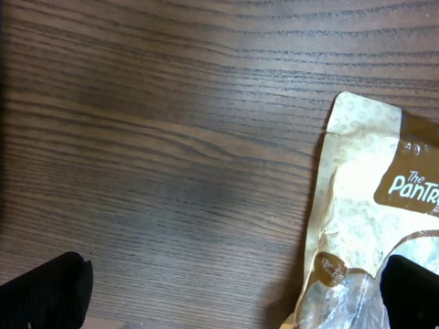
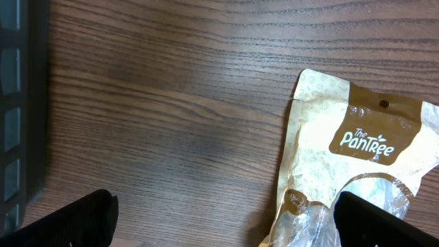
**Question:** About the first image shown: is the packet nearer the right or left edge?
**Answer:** right

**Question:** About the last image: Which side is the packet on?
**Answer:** right

